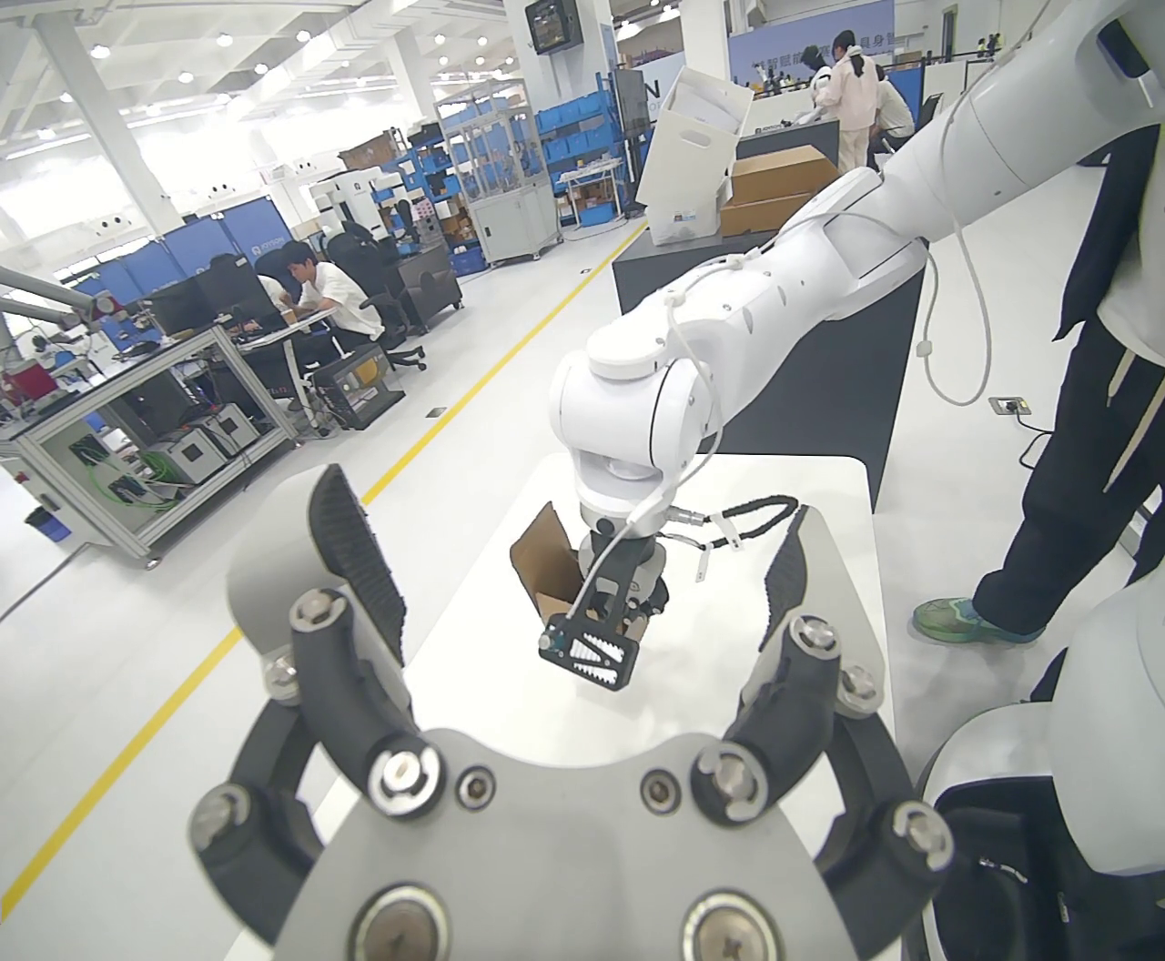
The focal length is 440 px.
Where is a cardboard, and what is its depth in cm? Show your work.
Pixel: (795, 171)
Edges: (732, 180), (834, 166)
Apparent size = sqrt((834 - 732)**2 + (180 - 166)**2) = 103 px
True size ~ 22.6 cm
Depth = focal length * true size / apparent size = 440 * 22.6 / 103 = 96.5 cm
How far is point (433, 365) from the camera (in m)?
3.626
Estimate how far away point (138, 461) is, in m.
2.508
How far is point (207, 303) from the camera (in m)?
2.705
